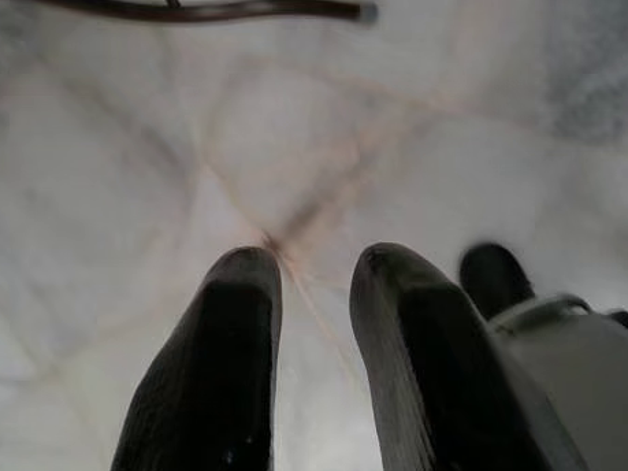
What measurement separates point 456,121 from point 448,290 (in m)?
0.61

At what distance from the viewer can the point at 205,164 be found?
2.365ft

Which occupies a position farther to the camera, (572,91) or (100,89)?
(100,89)

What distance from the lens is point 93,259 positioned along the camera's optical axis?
2.538 feet

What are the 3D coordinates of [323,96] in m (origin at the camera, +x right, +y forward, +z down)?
(0.011, 0.684, -0.169)

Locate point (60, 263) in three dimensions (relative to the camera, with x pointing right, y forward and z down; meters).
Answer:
(-0.366, 0.789, 0.041)

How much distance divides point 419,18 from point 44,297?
635 millimetres

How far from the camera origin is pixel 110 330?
0.77 m

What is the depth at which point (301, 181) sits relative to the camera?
690mm

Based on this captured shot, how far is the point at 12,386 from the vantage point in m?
0.81

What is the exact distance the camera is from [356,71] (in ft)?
2.22

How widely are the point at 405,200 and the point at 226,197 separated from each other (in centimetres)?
22.4

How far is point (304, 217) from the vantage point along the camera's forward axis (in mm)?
690

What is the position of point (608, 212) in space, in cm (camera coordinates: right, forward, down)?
(31.4, 62.0, -2.4)

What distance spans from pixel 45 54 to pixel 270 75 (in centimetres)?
36.5

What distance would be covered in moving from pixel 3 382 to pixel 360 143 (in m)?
0.63

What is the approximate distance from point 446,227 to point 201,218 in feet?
1.00

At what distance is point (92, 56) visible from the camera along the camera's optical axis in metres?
0.78

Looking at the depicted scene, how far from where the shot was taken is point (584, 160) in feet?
2.05

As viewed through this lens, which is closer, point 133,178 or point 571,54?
point 571,54

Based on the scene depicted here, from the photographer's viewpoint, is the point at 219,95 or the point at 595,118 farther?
the point at 219,95
